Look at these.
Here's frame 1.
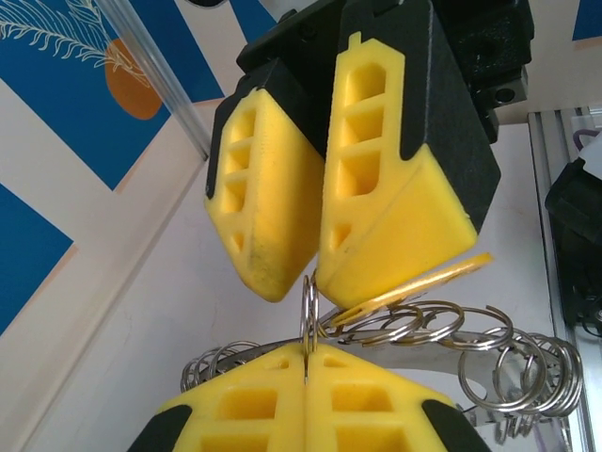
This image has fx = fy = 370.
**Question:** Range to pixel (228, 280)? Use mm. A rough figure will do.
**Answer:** Estimated at 655 millimeters.

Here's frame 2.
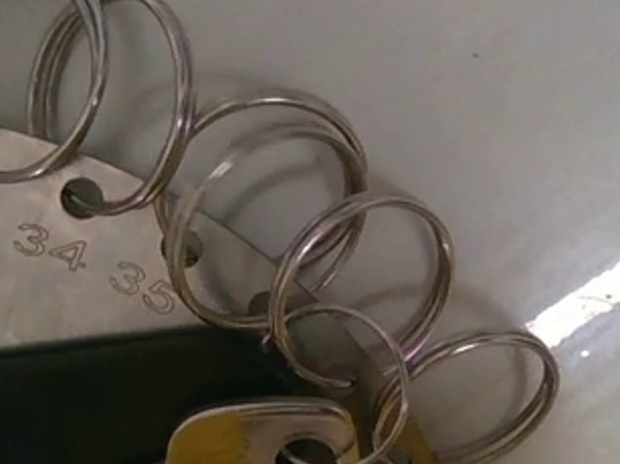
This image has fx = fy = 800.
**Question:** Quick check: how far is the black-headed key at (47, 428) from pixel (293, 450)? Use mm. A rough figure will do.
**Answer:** That's roughly 27 millimeters.

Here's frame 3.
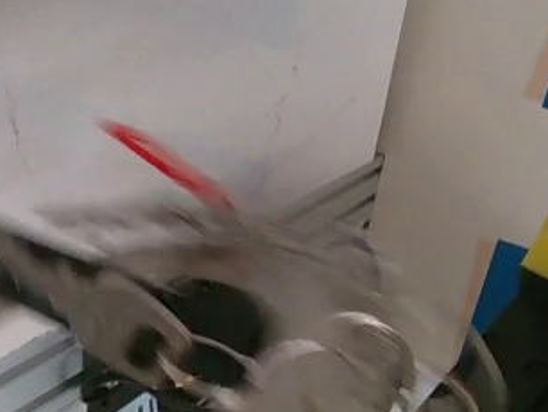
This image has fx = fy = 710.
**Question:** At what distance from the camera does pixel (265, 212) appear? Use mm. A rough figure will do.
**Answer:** Around 548 millimeters.

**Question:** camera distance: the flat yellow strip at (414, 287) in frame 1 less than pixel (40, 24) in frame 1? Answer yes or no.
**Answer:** Yes

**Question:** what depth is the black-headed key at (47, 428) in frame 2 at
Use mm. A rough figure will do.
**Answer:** About 86 millimeters from the camera.

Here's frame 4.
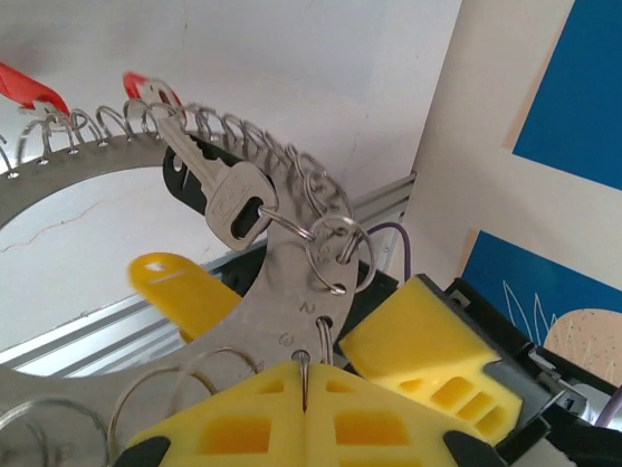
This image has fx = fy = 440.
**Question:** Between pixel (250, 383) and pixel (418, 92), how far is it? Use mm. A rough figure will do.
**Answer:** Approximately 567 millimeters.

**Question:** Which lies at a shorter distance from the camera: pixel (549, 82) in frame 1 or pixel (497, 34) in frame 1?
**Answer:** Pixel (497, 34) in frame 1 is closest.

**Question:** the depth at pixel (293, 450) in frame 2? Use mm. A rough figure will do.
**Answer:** 89 millimeters, roughly.

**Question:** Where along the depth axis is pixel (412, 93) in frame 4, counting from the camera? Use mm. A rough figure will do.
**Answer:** Its depth is about 572 millimeters.

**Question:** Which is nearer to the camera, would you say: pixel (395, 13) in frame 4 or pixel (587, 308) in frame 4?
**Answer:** Pixel (395, 13) in frame 4 is closer.

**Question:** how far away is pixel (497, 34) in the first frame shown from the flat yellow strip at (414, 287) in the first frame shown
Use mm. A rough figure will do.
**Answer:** approx 76 millimeters

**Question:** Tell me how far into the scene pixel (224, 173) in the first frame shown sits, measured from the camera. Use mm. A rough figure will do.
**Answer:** Approximately 119 millimeters.

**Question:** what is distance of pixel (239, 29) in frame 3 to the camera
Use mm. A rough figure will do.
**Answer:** Around 439 millimeters.

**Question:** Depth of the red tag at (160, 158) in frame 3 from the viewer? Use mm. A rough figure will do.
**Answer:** Close to 409 millimeters.

